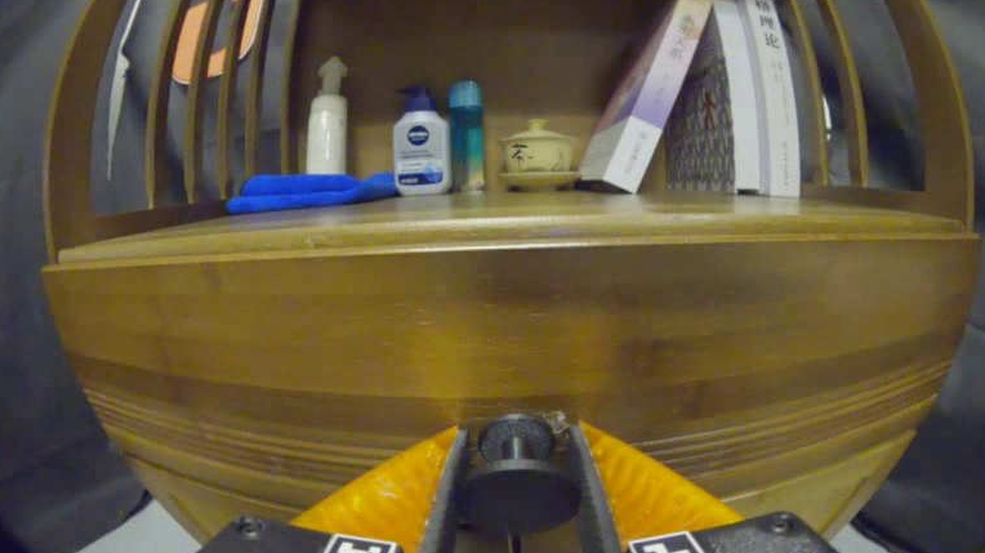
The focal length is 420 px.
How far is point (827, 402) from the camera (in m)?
0.14
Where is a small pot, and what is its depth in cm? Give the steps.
Pixel: (539, 148)
Edge pixels: (503, 145), (571, 145)
Span in pixels = 571 − 503 = 68 px
Real span ≈ 6.7 cm
Depth = focal length × real span ÷ span in pixels = 420 × 6.7 ÷ 68 = 41.4 cm
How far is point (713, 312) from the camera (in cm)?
13.2
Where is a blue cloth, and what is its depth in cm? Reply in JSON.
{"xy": [276, 194], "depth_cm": 31.8}
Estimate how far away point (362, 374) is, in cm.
13.6
